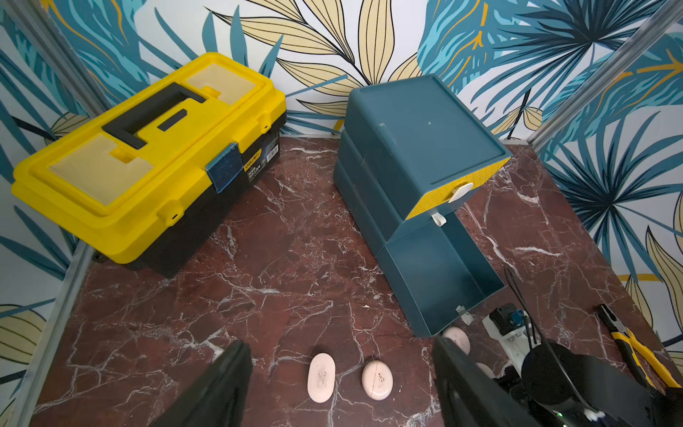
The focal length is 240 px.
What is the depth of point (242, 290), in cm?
42.3
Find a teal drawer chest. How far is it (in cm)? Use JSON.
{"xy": [417, 147], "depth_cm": 34.4}
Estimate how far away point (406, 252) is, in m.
0.51
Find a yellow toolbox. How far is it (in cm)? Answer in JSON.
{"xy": [147, 162], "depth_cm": 31.1}
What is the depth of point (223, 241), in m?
0.46
